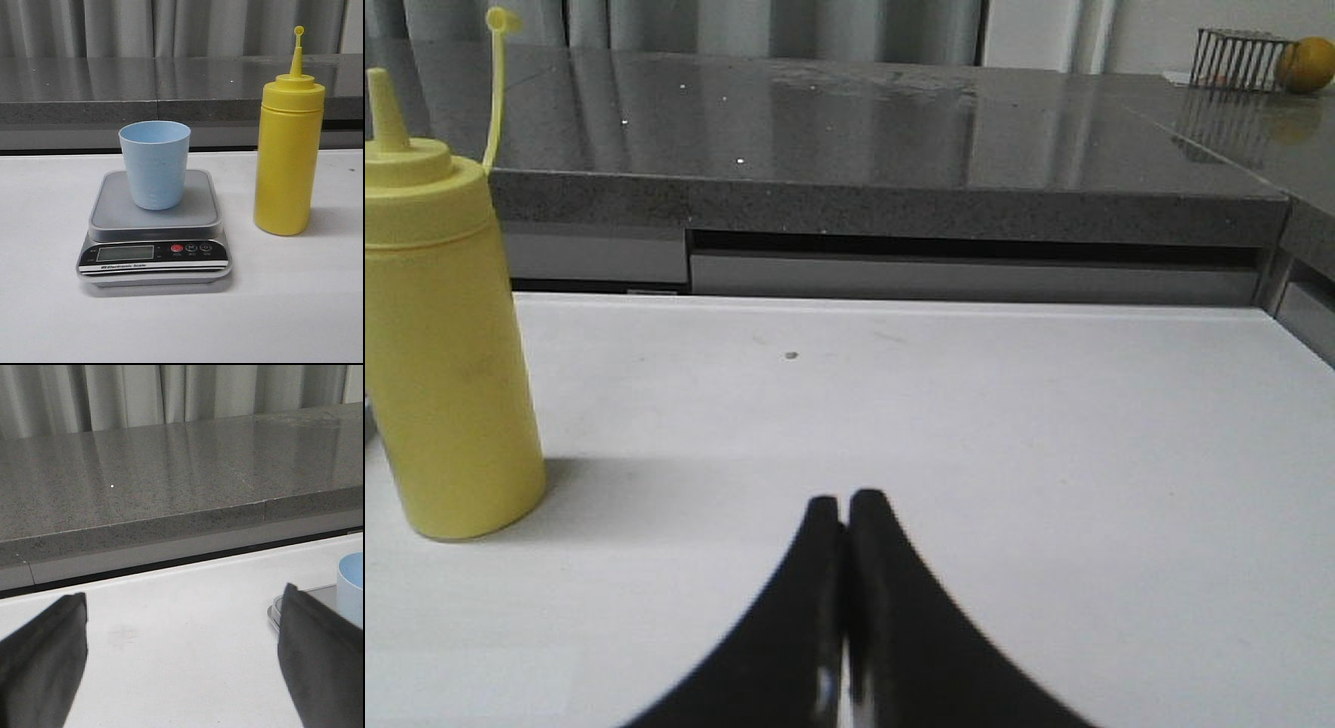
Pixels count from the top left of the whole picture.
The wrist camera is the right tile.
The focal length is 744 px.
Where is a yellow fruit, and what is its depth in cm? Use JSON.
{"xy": [1309, 65], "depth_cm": 96.1}
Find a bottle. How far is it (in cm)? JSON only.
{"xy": [451, 334], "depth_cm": 30.0}
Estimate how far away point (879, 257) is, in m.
0.59
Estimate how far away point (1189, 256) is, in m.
0.61
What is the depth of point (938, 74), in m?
1.02
